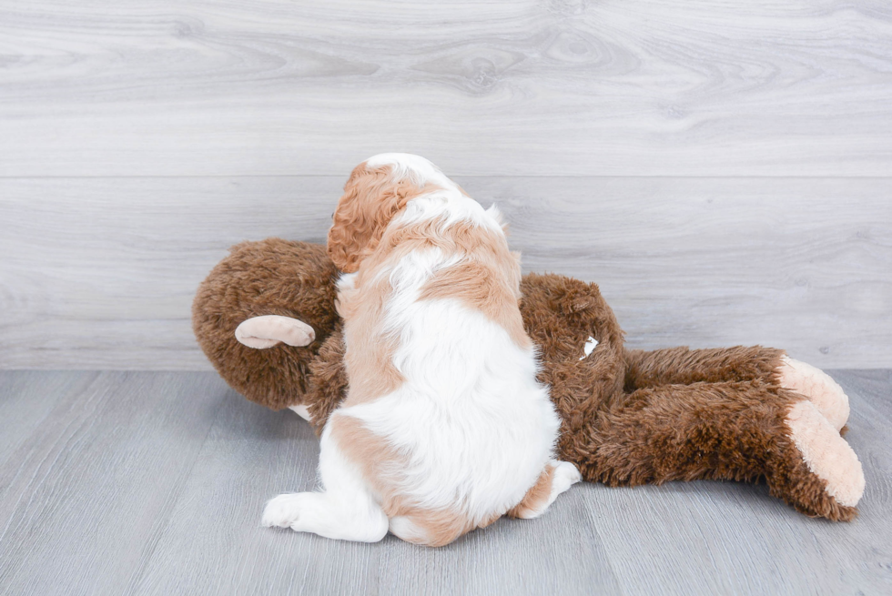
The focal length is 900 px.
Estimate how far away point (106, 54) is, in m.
0.730
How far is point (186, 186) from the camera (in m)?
0.766
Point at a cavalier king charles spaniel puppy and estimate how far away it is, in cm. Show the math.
Position in the image: (427, 369)
Opposite edges: (419, 156), (432, 544)
Size in the image = sqrt((432 - 419)**2 + (544 - 156)**2) = 388 px
Actual size ~ 25.1 cm
Depth = focal length * actual size / size in the image = 900 * 25.1 / 388 = 58.2 cm
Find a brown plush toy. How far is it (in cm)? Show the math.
Position in the image: (579, 370)
Opposite edges: (197, 302), (856, 457)
Size in the image = sqrt((856 - 197)**2 + (457 - 302)**2) = 677 px
Actual size ~ 50.3 cm
Depth = focal length * actual size / size in the image = 900 * 50.3 / 677 = 66.9 cm
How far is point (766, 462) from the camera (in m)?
0.632
